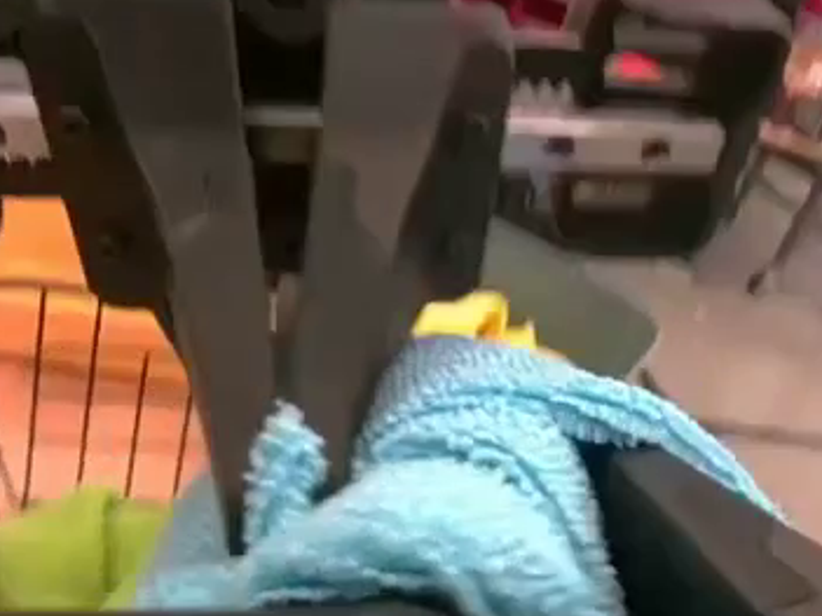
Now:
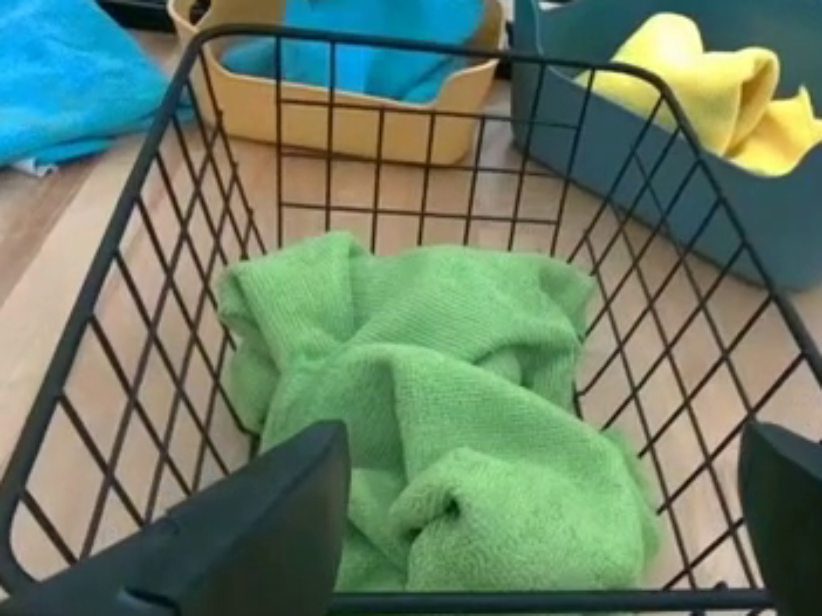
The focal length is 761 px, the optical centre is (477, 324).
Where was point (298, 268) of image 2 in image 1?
[46, 531]
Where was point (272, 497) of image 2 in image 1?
on the gripper
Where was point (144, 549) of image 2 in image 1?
on the gripper
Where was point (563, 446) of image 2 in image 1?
out of view
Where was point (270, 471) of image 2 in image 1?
on the gripper
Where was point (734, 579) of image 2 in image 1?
out of view
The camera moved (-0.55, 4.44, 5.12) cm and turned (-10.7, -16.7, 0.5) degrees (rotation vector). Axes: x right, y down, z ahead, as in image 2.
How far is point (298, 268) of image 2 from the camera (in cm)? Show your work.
In image 1: (46, 531)
Lens distortion: small
Corrected for the turn = (46, 531) rotated by (10.7, 16.7, -0.5) degrees = (313, 372)
Parallax in y = 372 - 268 = 104 px
Pixels from centre = 372 - 324 = 48 px
Depth = (focal length · move down - pixels from centre · move ahead) / parallax = (761 · 4.44 - 48 · 5.12) / 104 = (3378.84 - 245.76) / 104 = 3133.08 / 104 = 30.1 cm
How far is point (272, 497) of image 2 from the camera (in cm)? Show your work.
In image 1: it moves with the camera, so can't triangulate
Estimated depth ≈ 7.8 cm
